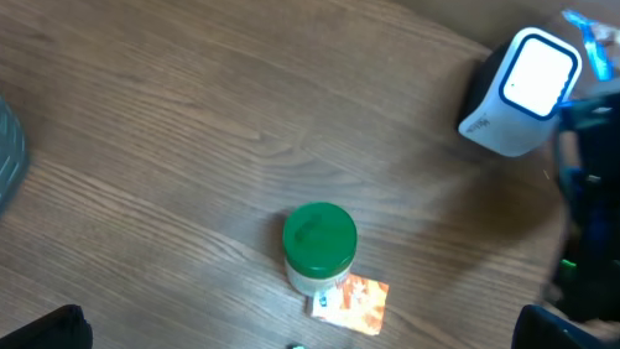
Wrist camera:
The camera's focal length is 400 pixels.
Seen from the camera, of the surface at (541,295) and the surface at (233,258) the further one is the surface at (541,295).
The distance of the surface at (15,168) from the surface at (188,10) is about 263 mm.
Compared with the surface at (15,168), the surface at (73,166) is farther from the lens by 54 mm.
